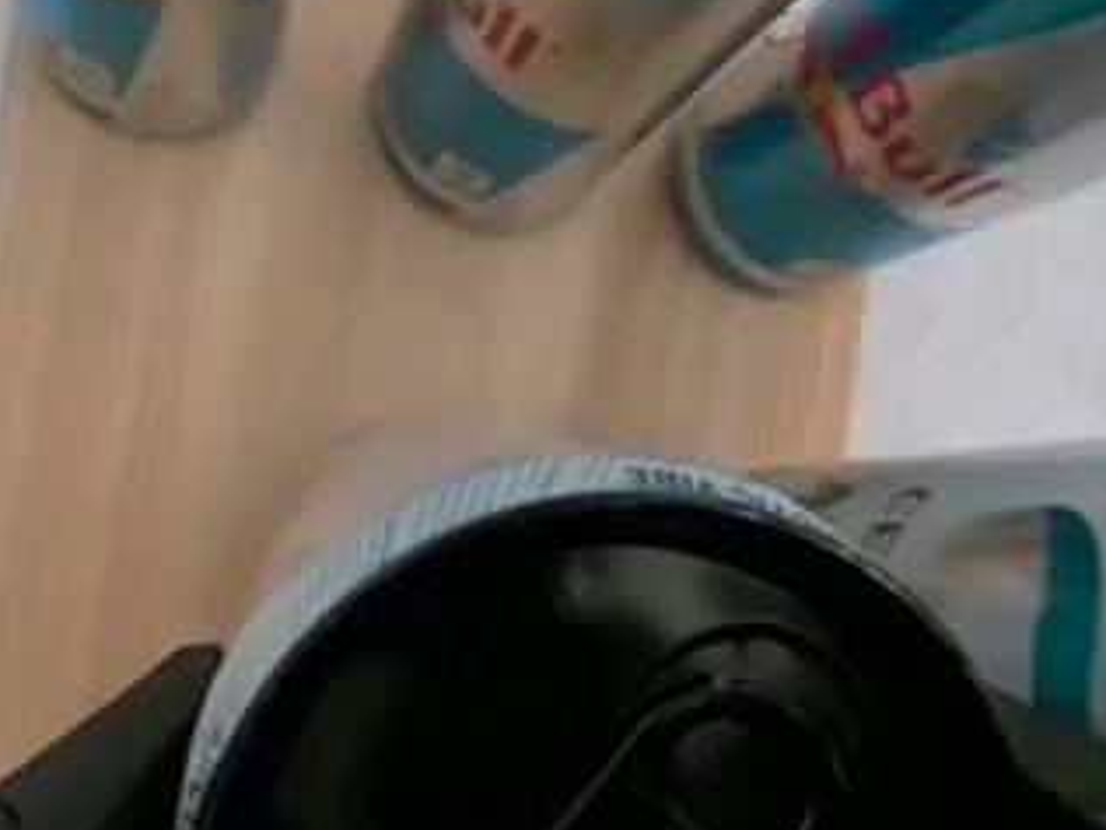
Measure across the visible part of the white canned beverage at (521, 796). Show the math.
Real size ≈ 5.7 cm
Edges: (183, 796), (1006, 796)
Size in the image = 1006 - 183 = 823 px
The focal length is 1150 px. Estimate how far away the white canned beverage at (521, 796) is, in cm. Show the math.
Depth = focal length × real size / size in the image = 1150 × 5.7 / 823 = 8.0 cm
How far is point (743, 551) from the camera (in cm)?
7.5
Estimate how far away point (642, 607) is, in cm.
7.5
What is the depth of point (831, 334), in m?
0.264
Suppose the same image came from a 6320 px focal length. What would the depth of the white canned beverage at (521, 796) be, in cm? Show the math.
Depth = focal length × real size / size in the image = 6320 × 5.7 / 823 = 43.8 cm
